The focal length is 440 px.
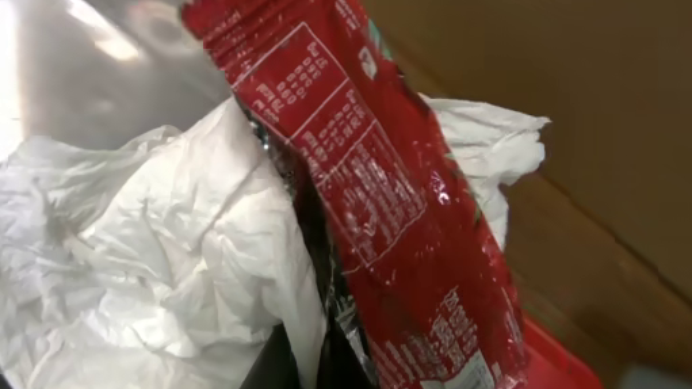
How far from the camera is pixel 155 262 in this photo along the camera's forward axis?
9.0cm

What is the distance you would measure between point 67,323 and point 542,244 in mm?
409

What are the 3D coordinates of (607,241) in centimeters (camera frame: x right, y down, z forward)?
(25.7, 4.7, 45.4)

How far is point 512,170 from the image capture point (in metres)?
0.112

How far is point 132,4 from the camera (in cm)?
29.4

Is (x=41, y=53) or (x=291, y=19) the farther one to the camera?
(x=41, y=53)

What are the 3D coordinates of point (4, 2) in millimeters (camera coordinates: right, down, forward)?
(-219, -123, 261)

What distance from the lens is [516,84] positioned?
0.345 m

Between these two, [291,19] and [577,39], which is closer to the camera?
[291,19]

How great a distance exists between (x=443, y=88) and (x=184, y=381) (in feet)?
1.123

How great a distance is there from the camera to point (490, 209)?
11.1 cm

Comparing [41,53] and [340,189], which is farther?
[41,53]

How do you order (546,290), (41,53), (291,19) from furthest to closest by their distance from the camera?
(546,290) → (41,53) → (291,19)

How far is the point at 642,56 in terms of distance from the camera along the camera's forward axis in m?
0.277

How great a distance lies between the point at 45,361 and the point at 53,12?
27.4 cm

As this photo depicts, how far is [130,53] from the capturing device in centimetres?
28.8

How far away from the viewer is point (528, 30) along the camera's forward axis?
29.7 centimetres

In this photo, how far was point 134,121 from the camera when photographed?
284mm

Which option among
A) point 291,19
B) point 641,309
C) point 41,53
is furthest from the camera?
point 641,309

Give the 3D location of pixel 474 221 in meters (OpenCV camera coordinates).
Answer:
(0.029, 0.006, 0.104)

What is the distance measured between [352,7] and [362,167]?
0.103 ft

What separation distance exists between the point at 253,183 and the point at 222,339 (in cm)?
3.6
